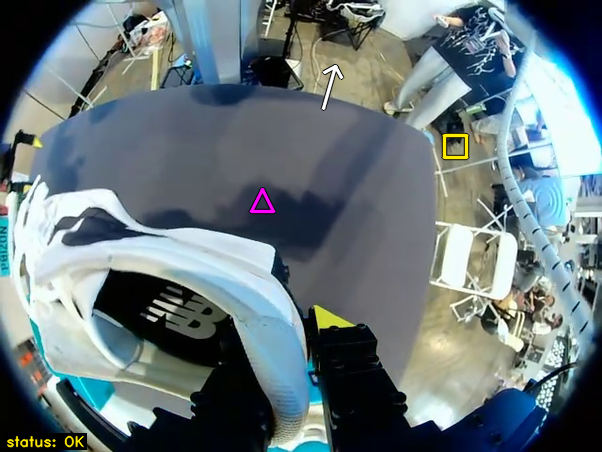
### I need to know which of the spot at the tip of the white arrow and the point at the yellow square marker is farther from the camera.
The point at the yellow square marker.

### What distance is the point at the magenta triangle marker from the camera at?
38.6 centimeters.

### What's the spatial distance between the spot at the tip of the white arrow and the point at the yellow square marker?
154.3 centimeters.

